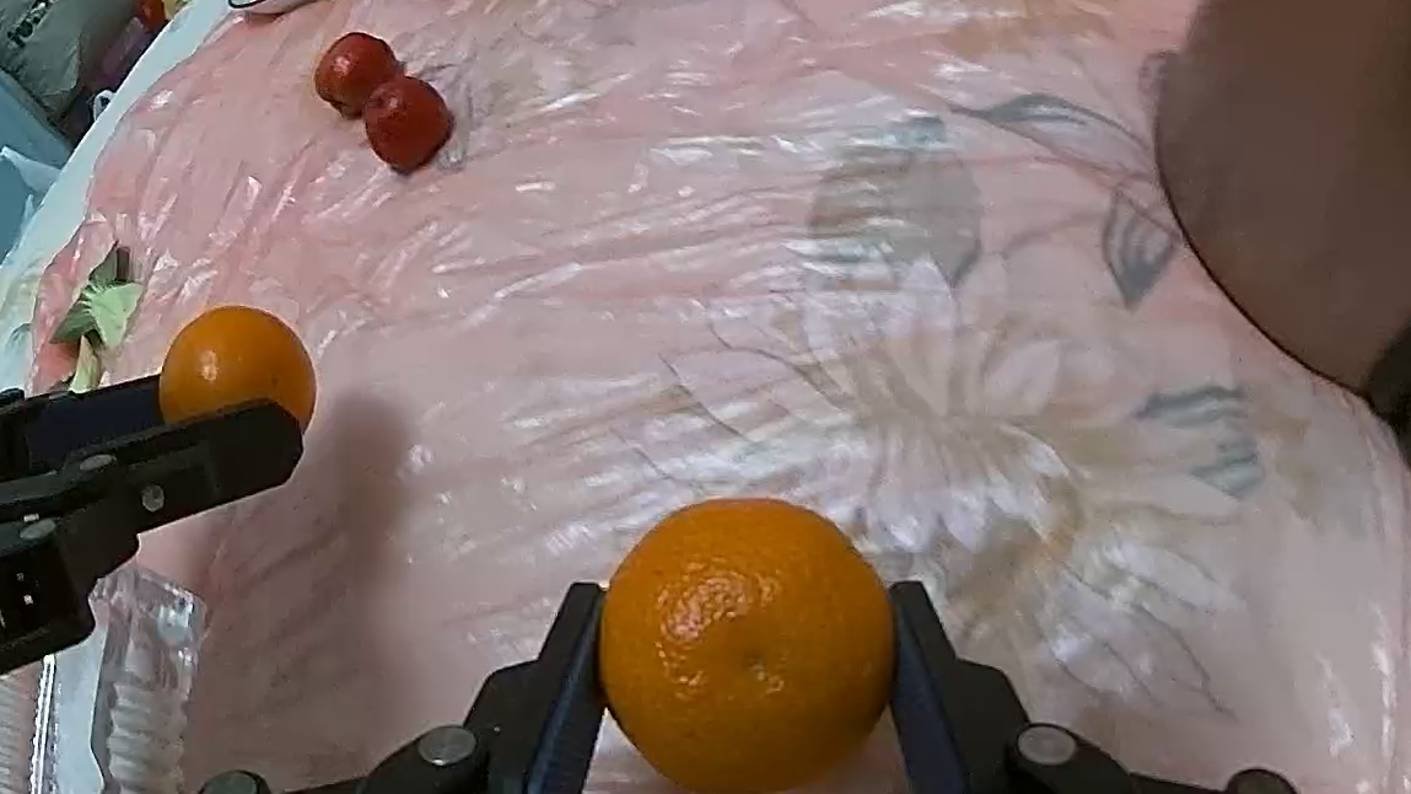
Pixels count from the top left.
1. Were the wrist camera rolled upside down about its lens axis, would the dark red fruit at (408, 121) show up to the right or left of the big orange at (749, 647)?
right
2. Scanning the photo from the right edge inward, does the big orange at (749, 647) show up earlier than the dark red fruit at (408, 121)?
yes
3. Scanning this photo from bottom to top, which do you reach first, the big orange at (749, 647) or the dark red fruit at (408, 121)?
the big orange
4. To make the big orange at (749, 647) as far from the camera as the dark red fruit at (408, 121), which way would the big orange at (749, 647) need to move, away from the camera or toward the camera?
away from the camera
